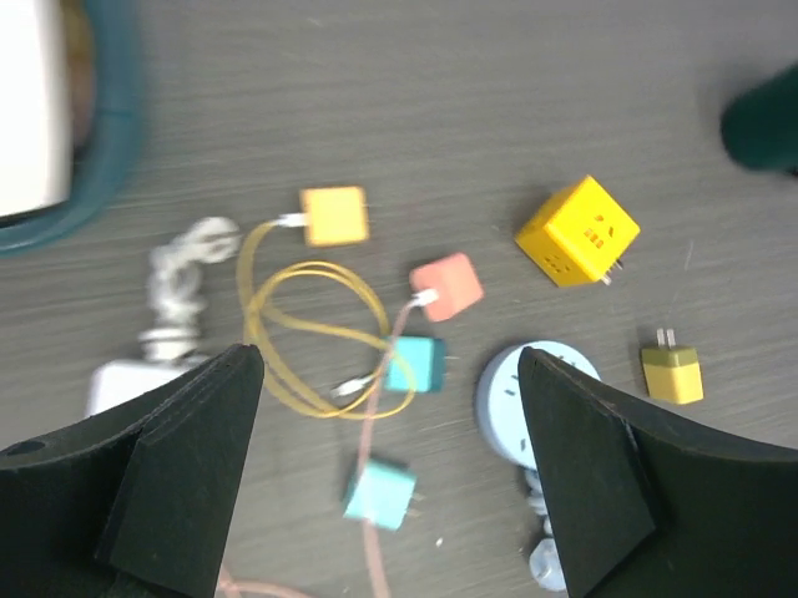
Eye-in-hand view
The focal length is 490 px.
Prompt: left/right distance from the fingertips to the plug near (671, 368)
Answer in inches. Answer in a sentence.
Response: The off-center distance of the plug near (671, 368) from the gripper centerline is 8.9 in right.

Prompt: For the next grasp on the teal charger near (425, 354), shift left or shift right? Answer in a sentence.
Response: Relative to my fingers, the teal charger near (425, 354) is on my right.

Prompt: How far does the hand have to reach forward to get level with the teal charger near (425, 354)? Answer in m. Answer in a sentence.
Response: Counting only the direction the gripper points, the teal charger near (425, 354) is ahead of the jaw tips by 0.124 m.

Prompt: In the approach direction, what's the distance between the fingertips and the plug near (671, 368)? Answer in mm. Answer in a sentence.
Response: The forward distance from the fingertips along the gripper's axis to the plug near (671, 368) is 130 mm.

